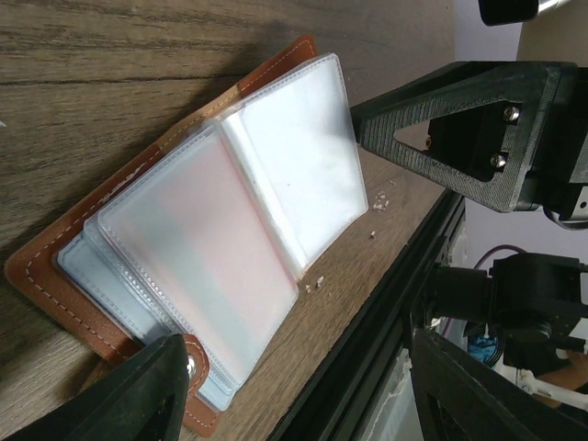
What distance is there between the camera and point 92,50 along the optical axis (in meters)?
0.106

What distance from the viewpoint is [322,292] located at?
23.2 cm

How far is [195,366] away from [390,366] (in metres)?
0.270

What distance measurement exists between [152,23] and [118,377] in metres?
0.113

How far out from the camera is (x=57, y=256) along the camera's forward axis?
0.094 metres

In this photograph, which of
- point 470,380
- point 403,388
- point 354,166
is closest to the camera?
point 470,380

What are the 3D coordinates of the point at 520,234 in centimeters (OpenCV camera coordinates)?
(41.6, 2.1, 66.7)

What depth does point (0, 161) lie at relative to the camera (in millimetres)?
89

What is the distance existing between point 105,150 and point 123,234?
0.028m

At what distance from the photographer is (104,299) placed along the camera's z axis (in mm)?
104

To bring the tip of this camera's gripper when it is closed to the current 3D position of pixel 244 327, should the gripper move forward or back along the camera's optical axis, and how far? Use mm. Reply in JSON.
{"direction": "forward", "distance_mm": 54}

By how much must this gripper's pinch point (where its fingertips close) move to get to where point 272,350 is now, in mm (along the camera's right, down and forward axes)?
(-14, 32, 94)

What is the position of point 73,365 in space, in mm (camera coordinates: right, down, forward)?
(-66, 42, 105)

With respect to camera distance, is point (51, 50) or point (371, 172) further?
point (371, 172)

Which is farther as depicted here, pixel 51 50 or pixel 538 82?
pixel 538 82

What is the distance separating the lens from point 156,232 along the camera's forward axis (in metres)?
0.114

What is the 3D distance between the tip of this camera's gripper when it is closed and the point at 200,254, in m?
0.054

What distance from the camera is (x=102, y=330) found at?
10.6 cm

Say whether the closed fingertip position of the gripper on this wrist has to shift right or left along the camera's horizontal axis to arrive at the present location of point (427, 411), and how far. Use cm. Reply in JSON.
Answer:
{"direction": "right", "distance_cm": 3.0}

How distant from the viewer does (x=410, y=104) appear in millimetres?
158

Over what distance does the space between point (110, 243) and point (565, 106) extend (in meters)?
0.185

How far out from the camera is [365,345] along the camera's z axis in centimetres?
29.9

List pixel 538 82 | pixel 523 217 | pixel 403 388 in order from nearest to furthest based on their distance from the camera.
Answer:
pixel 538 82, pixel 403 388, pixel 523 217

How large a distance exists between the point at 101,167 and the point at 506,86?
0.158 meters

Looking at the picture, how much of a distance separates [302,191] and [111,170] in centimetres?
8.7

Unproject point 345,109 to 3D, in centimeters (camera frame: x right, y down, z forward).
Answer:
(2.3, -5.4, 16.9)

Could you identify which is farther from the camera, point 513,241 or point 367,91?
point 513,241
